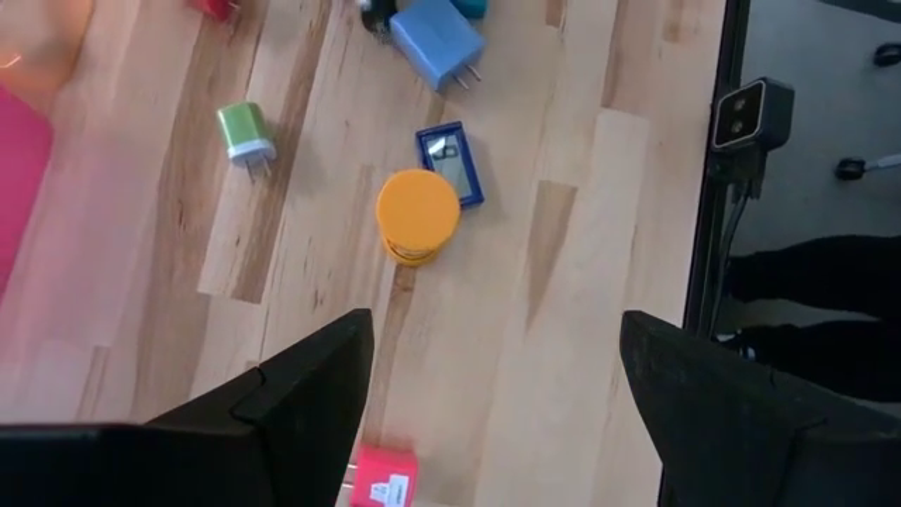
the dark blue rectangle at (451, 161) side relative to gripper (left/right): Left.
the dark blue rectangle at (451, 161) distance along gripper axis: 24.0 centimeters.
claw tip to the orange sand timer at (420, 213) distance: 14.0 centimeters.
